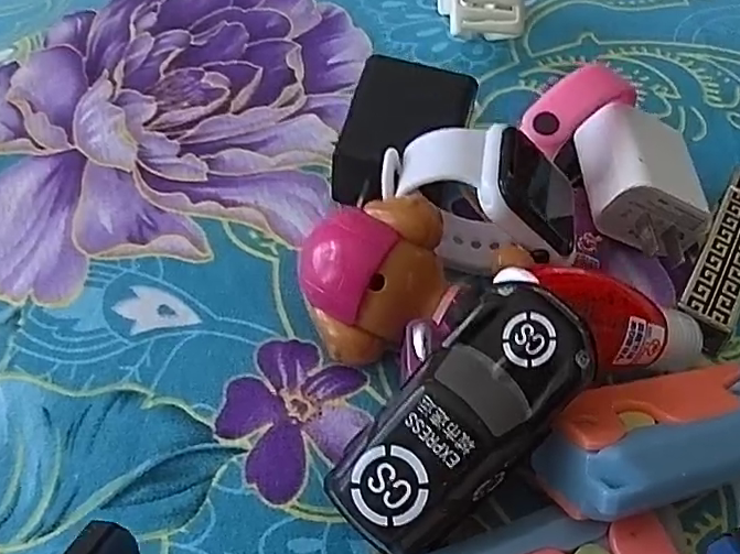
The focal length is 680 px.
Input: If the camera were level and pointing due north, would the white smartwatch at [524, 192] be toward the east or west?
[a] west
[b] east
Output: b
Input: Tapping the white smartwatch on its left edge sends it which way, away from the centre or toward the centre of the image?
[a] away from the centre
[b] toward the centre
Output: a
